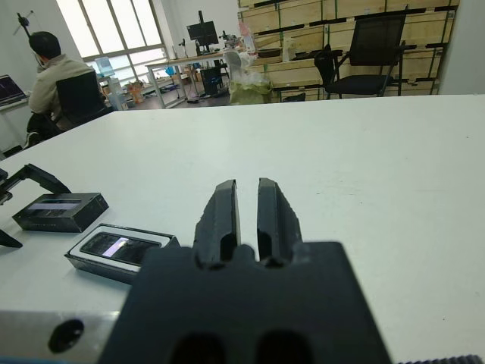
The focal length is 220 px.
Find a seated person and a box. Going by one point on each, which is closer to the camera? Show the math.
Seated person: pixel (53, 75), depth: about 163.9 cm
Box: pixel (91, 261), depth: about 21.3 cm
Compare the depths: 21.3 < 163.9
Closer: box
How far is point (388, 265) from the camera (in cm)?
18.4
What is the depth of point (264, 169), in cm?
34.9
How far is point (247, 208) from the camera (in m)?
0.274
